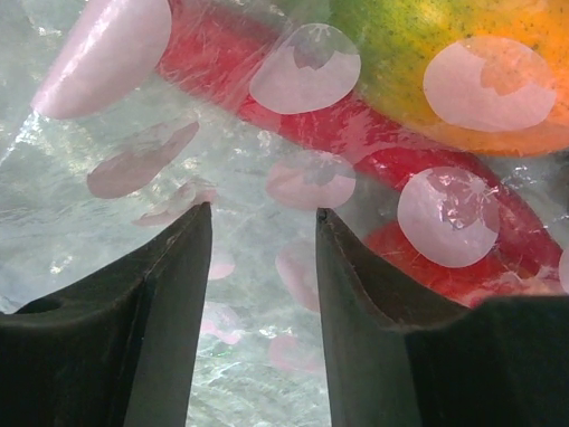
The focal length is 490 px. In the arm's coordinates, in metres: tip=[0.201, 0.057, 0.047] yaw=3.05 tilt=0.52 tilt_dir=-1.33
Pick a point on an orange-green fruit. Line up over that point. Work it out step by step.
Orange-green fruit: pixel (467, 37)
Where the gripper would land: (283, 167)
Offset right in the image ~ 0.050 m
Offset up in the image ~ 0.059 m
Image right, in the arm's axes = (cos(yaw), sin(yaw)) = (cos(3.05), sin(3.05)) = (-0.996, 0.091)
Image up, in the arm's axes = (-sin(yaw), cos(yaw)) = (-0.091, -0.996)
Move = offset right * image right + offset up * image up = 0.050 * (-0.996, 0.091) + 0.059 * (-0.091, -0.996) = (-0.055, -0.054) m
Target = tip + move = (0.201, 0.057) + (-0.055, -0.054) = (0.146, 0.003) m
Length of the move = sqrt((-0.055)**2 + (-0.054)**2) = 0.077 m
Lined up before moving (within 0.02 m)? 0.077 >= 0.02, so no
